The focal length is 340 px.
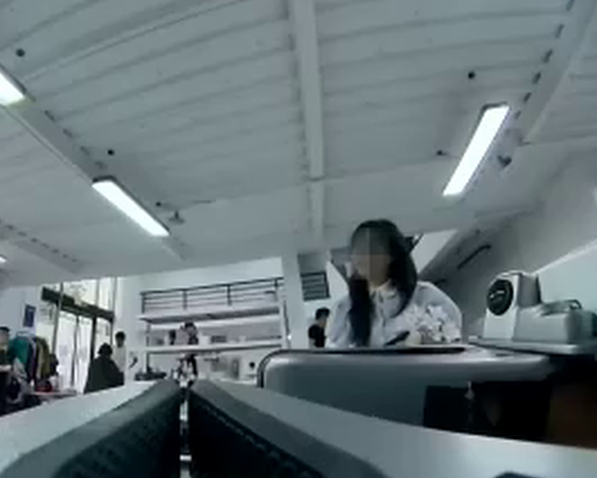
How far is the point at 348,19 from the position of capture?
6.337 ft

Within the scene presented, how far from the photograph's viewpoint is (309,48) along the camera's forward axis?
1864 mm

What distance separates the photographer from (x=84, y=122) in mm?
2161

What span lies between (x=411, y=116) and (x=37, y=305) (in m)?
6.18

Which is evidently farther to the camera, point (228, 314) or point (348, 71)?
point (228, 314)

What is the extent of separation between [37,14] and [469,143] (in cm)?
312.9

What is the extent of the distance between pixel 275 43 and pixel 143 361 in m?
4.03

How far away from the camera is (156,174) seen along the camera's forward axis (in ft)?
9.91

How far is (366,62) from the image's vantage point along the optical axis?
229.1 centimetres

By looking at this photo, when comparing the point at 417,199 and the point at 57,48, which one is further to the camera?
the point at 417,199

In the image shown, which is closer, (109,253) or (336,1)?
(336,1)

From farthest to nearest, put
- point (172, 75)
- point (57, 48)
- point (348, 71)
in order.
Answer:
point (348, 71), point (172, 75), point (57, 48)

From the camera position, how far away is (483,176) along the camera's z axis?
3.89 m

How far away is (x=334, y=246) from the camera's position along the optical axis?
4669mm

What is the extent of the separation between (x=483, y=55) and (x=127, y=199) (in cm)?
308.0

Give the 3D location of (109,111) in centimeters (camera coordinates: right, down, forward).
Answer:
(-135.5, -96.1, 213.5)

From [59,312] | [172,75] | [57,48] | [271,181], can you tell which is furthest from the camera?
[59,312]

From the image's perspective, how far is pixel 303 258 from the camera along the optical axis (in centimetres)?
494.5

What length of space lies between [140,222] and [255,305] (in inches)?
74.04

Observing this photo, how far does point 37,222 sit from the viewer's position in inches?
133.19

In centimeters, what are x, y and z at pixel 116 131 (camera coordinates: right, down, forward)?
(-141.3, -86.7, 234.8)

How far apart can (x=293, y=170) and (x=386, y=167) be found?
978 millimetres

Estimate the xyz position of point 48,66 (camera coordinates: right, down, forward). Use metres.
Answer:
(-1.530, -1.131, 1.608)
